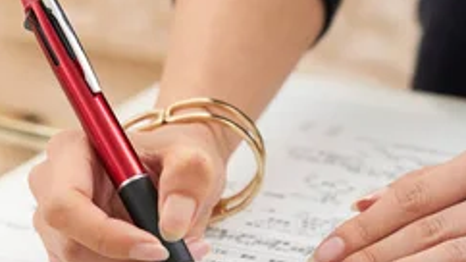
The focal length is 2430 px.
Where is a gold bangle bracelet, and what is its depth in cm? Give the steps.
Pixel: (220, 118)
Edges: (174, 103), (260, 185)
Span in the image = √((260 - 174)² + (185 - 103)²) = 119 px
True span ≈ 5.0 cm
Depth = focal length × true span / span in the image = 2430 × 5.0 / 119 = 102.1 cm
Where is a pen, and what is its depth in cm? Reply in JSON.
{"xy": [106, 131], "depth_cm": 94.7}
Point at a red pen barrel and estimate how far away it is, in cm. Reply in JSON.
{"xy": [83, 97], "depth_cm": 95.0}
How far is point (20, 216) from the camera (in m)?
1.024
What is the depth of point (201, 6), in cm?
110.4
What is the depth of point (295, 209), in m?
1.020
